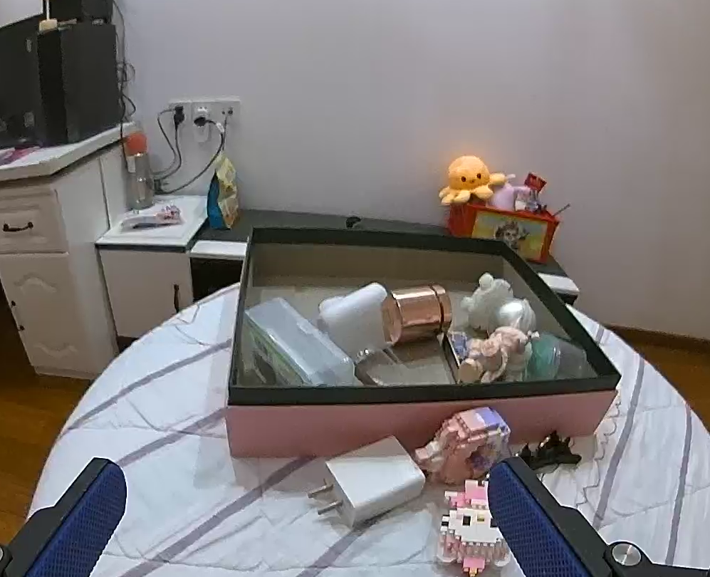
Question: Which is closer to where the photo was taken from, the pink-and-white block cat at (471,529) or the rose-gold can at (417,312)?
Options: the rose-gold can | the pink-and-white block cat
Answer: the pink-and-white block cat

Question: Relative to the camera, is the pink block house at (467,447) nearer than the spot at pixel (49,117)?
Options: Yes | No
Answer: Yes

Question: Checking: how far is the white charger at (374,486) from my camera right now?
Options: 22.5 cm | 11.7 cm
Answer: 22.5 cm

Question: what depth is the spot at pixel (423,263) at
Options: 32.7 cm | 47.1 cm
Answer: 47.1 cm

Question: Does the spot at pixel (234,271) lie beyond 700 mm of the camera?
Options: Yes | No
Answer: Yes

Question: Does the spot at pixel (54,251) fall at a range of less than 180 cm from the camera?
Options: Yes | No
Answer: Yes

